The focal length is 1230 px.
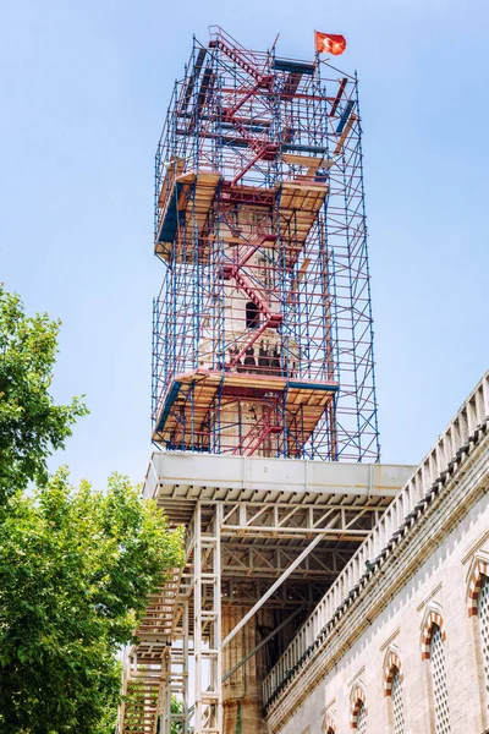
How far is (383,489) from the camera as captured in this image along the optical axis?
40.8 metres

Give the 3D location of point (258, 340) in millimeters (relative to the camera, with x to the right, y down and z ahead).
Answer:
(625, -1168, 54719)

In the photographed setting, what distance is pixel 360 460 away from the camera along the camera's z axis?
5097 cm

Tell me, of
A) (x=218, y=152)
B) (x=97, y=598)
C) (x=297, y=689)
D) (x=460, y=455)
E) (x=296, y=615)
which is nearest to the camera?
(x=460, y=455)

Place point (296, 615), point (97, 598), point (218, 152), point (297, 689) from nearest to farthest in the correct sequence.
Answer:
point (97, 598)
point (297, 689)
point (296, 615)
point (218, 152)

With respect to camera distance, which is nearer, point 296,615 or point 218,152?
point 296,615

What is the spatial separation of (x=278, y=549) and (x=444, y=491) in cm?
1784

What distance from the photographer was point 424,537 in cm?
2727

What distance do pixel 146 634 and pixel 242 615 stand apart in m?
3.82

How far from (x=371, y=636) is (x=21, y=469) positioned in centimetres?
1066

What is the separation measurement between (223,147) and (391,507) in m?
29.8

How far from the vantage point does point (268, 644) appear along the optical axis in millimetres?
46875

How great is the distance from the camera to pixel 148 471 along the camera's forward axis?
42.1 meters

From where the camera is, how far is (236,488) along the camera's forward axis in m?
40.4

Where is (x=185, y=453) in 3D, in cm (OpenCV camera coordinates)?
(-195, 284, 4056)

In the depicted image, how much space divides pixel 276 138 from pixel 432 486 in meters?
33.9

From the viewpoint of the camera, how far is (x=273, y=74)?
196 ft

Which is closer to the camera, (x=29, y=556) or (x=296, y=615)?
(x=29, y=556)

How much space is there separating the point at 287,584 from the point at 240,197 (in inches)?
773

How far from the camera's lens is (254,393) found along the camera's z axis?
172 ft

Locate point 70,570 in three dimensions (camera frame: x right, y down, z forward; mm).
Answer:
(-3842, 4489, 27156)

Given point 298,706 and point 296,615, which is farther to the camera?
point 296,615

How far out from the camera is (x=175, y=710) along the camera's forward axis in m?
69.2
